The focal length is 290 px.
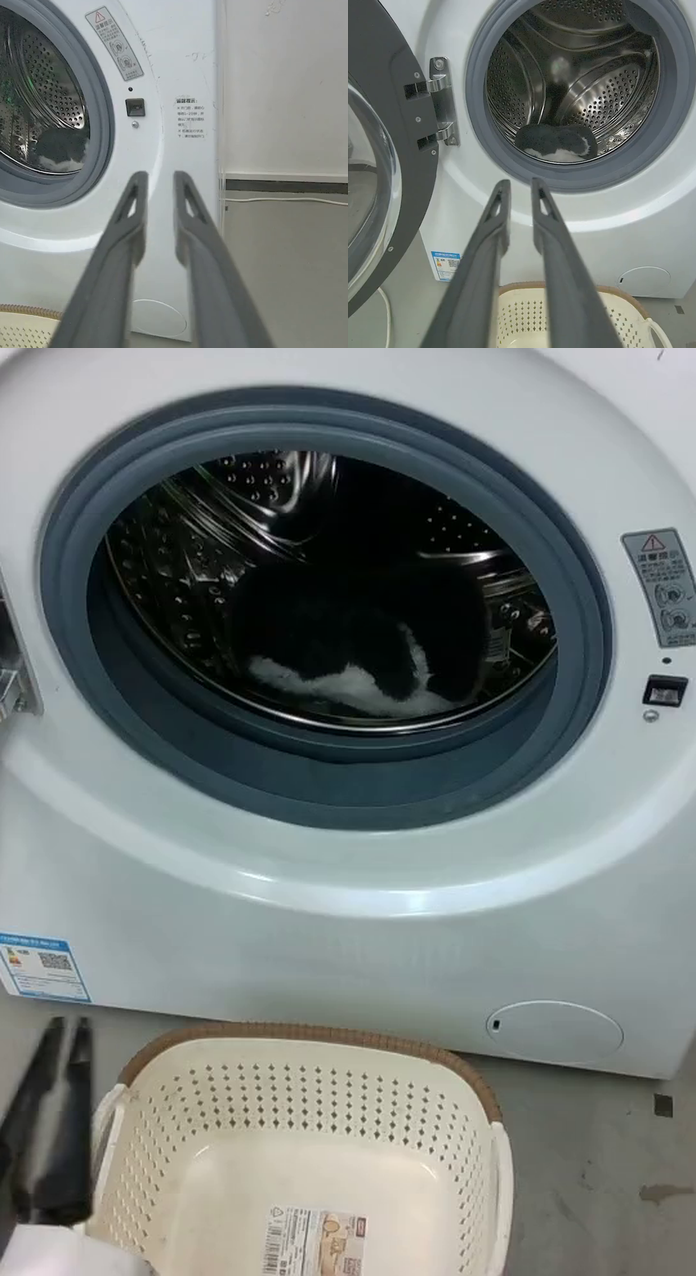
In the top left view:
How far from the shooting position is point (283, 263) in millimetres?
729

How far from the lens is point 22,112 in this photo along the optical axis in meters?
0.581

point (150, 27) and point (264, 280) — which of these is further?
point (264, 280)

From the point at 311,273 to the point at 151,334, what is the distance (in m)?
0.396

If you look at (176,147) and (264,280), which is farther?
(264,280)

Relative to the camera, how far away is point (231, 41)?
0.769 meters

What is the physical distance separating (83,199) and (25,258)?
0.192 meters

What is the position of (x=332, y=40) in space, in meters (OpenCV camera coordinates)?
(0.397, -0.337, 0.725)

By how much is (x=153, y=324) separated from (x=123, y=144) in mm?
366

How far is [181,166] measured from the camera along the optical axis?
34.4 cm

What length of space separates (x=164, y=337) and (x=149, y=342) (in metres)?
0.032

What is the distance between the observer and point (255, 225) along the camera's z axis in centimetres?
85.1

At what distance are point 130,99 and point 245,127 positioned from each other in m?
0.612

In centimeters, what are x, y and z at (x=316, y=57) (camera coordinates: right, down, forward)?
(36.8, -30.2, 75.0)

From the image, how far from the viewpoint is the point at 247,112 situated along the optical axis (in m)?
0.858

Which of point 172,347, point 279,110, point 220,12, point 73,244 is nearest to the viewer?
point 220,12

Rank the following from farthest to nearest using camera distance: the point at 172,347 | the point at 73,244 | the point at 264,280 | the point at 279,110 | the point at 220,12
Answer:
1. the point at 279,110
2. the point at 264,280
3. the point at 172,347
4. the point at 73,244
5. the point at 220,12

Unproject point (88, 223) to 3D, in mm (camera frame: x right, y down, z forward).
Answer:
(-138, 79, 457)

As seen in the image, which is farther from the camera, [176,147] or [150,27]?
[176,147]

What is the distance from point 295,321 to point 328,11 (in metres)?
0.713

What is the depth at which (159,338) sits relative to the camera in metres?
0.585

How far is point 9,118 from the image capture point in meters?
0.557

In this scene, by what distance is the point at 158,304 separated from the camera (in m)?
0.500
